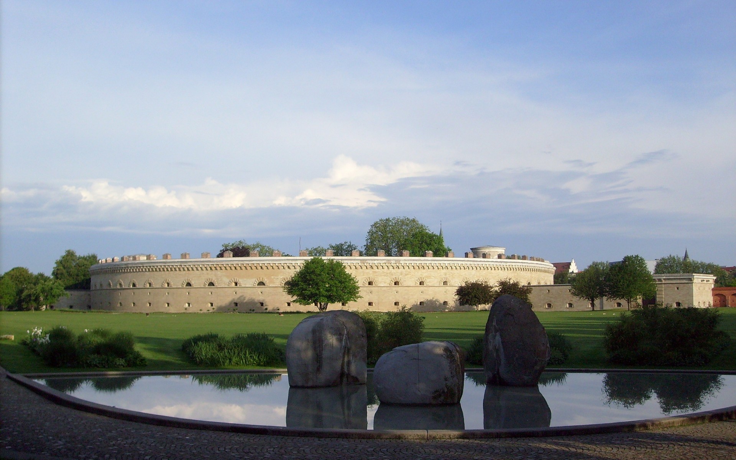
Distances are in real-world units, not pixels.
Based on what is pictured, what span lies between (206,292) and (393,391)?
5735cm

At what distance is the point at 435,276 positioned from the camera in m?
66.8

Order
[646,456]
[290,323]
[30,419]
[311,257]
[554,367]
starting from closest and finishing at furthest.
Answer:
1. [646,456]
2. [30,419]
3. [554,367]
4. [290,323]
5. [311,257]

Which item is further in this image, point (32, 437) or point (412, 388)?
point (412, 388)

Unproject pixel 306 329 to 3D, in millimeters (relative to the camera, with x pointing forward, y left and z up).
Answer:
(12273, 1116, -1797)

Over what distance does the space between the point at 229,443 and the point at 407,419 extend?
104 inches

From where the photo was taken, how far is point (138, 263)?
6825 cm

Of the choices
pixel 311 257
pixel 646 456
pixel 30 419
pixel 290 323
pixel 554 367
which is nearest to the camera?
pixel 646 456

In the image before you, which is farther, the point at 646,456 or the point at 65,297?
the point at 65,297

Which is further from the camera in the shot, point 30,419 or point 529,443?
point 30,419

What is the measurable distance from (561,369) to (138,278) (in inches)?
2354

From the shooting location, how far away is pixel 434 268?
219 ft

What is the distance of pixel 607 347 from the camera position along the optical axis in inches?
702

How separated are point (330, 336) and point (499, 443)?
199 inches

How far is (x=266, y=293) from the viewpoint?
64875mm

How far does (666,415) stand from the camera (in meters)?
9.41

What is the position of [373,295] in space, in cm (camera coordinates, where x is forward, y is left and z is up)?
(6550, -50, -636)

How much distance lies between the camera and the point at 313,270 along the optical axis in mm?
60125

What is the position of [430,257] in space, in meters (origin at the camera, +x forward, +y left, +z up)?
(67.69, -6.27, -2.74)

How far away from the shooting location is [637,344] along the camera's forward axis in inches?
675

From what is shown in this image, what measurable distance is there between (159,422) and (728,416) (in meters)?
7.63

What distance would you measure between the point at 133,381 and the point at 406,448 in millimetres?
8099

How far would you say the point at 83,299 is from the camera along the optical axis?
75.9 m
